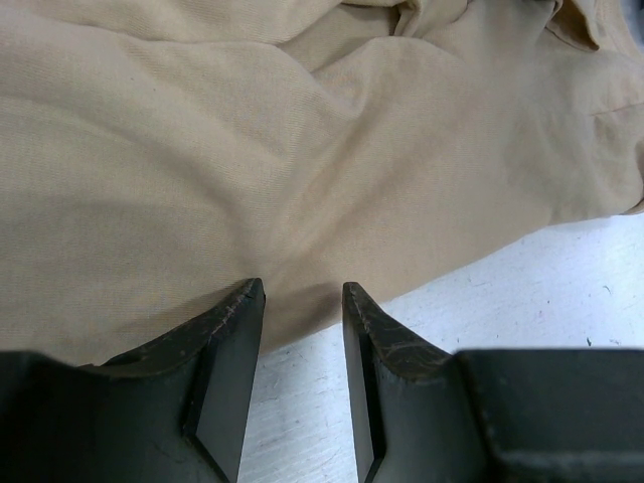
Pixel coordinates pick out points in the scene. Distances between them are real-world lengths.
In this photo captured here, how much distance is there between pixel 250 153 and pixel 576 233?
249 millimetres

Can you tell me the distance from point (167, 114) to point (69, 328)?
2.83 inches

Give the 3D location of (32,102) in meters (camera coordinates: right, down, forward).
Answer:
(-0.078, -0.040, 0.108)

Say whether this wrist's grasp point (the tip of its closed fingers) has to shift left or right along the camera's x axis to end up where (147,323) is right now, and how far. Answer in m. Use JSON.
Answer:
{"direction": "left", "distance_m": 0.050}

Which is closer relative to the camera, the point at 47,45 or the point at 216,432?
the point at 216,432

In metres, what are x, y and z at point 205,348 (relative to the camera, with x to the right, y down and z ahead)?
(-0.023, 0.022, 0.083)

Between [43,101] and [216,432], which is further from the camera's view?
[43,101]

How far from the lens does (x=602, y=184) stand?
0.751ft

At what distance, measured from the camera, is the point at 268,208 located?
14.1cm

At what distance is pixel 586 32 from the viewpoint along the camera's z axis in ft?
0.770

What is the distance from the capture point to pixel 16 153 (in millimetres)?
107

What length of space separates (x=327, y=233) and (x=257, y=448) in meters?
0.090

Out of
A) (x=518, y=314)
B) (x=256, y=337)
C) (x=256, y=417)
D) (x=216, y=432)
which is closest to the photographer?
(x=216, y=432)

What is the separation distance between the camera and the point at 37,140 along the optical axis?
4.31 inches

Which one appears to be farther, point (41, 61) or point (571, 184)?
point (571, 184)

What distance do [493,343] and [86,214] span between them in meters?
0.216

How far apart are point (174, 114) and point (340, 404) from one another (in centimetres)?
13.6

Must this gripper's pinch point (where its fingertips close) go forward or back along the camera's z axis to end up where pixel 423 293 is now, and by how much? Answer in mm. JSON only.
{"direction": "forward", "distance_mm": 50}

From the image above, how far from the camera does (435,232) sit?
0.602ft

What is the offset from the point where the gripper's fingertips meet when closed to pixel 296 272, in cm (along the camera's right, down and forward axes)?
(-0.2, -0.6, 0.7)

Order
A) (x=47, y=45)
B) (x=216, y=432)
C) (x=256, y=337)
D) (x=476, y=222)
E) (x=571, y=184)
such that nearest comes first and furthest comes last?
(x=216, y=432) < (x=47, y=45) < (x=256, y=337) < (x=476, y=222) < (x=571, y=184)

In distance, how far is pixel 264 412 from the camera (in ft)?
0.518

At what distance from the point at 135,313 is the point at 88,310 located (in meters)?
0.014

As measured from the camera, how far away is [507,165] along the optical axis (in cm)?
19.6

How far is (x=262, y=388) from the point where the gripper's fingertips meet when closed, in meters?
0.044

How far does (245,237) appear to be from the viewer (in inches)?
5.53

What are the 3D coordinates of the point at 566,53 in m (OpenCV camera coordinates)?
(0.147, -0.112, 0.229)
